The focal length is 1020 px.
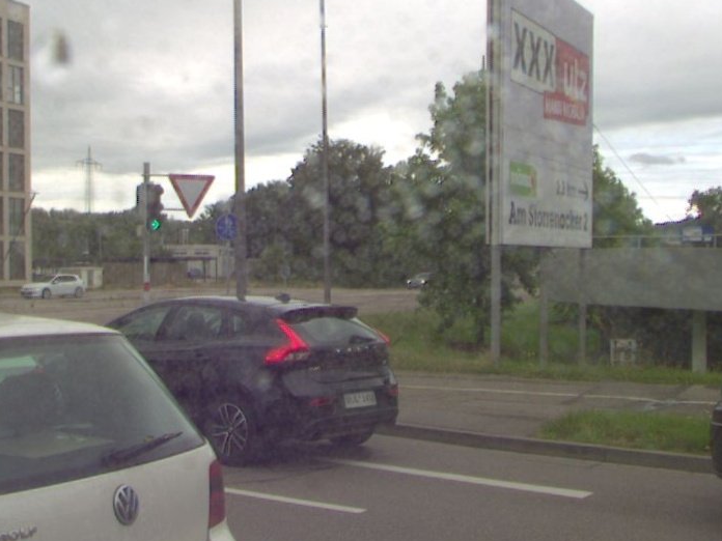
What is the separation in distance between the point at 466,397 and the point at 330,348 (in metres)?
4.29

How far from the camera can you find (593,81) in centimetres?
1972

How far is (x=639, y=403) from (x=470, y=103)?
2003 centimetres

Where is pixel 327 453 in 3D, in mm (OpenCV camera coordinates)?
(-330, 1645, 9551)

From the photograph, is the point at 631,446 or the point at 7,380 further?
the point at 631,446

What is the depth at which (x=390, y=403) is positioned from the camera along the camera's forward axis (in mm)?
9212

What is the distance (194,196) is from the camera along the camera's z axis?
57.5 feet

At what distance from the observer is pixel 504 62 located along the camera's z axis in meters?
15.4

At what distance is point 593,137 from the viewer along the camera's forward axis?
65.0 ft

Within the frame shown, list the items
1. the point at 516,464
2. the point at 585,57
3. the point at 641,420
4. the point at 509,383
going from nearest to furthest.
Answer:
1. the point at 516,464
2. the point at 641,420
3. the point at 509,383
4. the point at 585,57

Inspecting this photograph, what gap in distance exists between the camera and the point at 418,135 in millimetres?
33795

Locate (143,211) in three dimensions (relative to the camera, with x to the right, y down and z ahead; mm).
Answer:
(-3809, -991, 17488)

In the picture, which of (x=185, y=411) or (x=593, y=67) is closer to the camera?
(x=185, y=411)

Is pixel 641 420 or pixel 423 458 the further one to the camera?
pixel 641 420

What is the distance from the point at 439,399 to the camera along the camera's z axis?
1246 centimetres

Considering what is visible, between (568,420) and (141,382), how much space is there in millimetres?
7479

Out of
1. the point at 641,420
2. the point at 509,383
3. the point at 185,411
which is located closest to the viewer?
the point at 185,411

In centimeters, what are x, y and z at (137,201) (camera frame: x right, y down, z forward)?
(-394, -116, 1759)

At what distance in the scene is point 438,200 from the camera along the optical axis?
106 ft

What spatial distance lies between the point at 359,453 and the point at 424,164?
2480 centimetres

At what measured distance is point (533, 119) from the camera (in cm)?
1662

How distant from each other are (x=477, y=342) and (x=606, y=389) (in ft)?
62.9

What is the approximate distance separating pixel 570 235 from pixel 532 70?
10.9 feet
